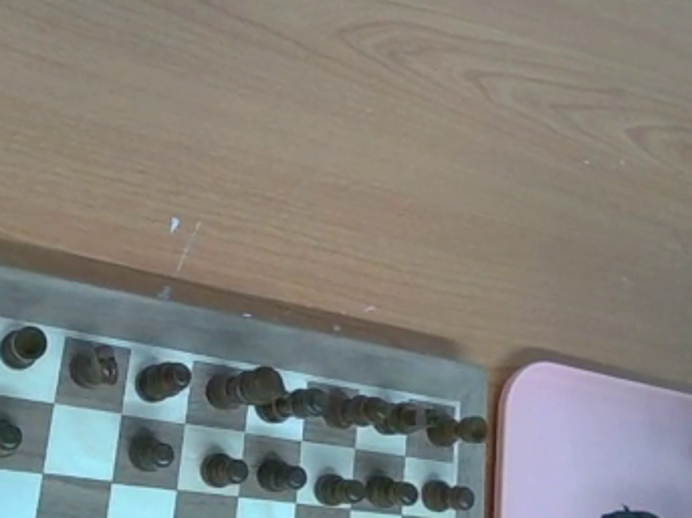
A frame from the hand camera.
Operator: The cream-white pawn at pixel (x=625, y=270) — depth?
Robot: I'd need a view that shows the cream-white pawn, and this one doesn't.
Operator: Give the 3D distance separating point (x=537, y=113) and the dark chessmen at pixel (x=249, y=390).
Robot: Straight line: 12.5 inches.
